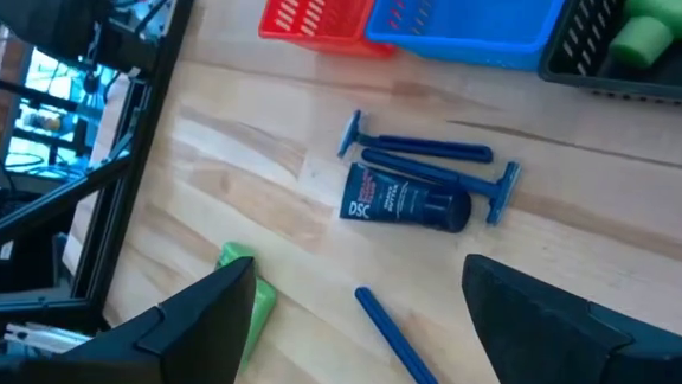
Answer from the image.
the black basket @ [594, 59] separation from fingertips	202mm.
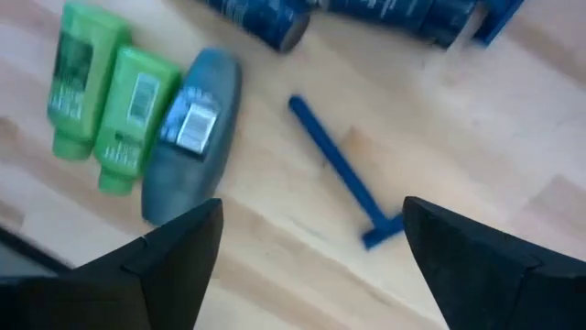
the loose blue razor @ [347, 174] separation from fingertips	85mm.
